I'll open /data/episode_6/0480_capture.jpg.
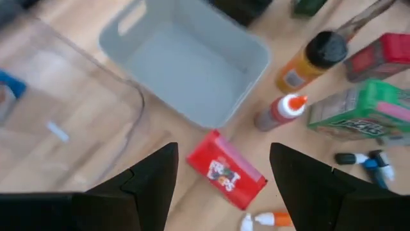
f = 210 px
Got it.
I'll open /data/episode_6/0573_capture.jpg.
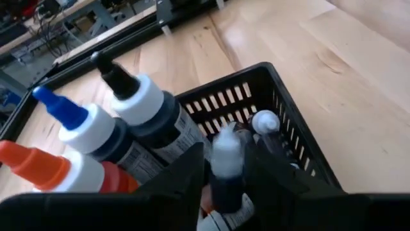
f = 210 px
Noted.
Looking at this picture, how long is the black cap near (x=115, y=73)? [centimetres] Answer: 2.6 cm
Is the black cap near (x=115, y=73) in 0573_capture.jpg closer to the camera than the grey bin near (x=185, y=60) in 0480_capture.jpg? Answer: yes
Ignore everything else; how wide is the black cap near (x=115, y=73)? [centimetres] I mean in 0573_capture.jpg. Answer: 1.1 cm
